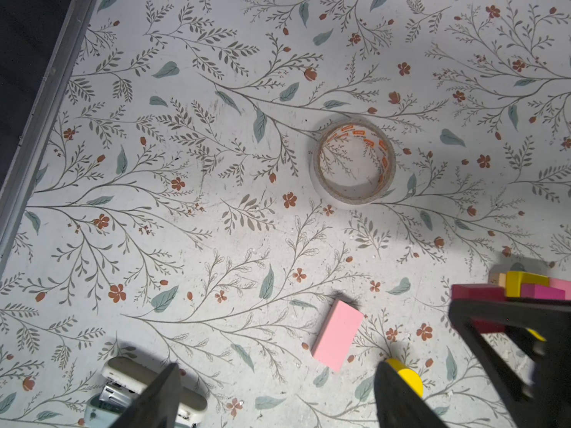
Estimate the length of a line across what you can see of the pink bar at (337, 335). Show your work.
Actual size: about 3.3 cm
Opposite edges: (322, 329), (352, 342)
Size in the image = sqrt((352 - 322)^2 + (342 - 329)^2) = 33 px
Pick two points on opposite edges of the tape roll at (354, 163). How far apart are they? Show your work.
Actual size: about 9.4 cm
Opposite edges: (310, 174), (394, 152)
Size in the image = sqrt((394 - 310)^2 + (174 - 152)^2) = 87 px
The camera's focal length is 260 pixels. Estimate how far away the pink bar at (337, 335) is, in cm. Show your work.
Depth = focal length * actual size / size in the image = 260 * 3.3 / 33 = 26.0 cm
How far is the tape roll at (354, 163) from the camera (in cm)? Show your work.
Depth = focal length * actual size / size in the image = 260 * 9.4 / 87 = 28.1 cm
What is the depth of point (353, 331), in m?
0.263
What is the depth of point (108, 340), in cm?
26.9
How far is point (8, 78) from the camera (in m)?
0.312
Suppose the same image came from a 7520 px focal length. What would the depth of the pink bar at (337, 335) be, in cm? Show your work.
Depth = focal length * actual size / size in the image = 7520 * 3.3 / 33 = 752.0 cm
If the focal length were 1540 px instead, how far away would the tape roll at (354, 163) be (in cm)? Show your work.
Depth = focal length * actual size / size in the image = 1540 * 9.4 / 87 = 166.4 cm
